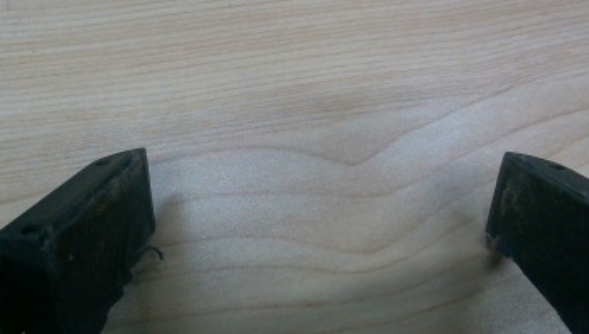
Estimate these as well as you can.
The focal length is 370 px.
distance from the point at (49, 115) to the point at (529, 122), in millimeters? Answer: About 155 millimeters.
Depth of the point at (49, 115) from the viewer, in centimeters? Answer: That's 12 centimeters.
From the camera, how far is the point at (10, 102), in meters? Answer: Estimated at 0.12 meters.
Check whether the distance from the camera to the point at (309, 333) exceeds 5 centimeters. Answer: Yes.
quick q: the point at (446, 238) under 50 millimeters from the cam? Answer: No.
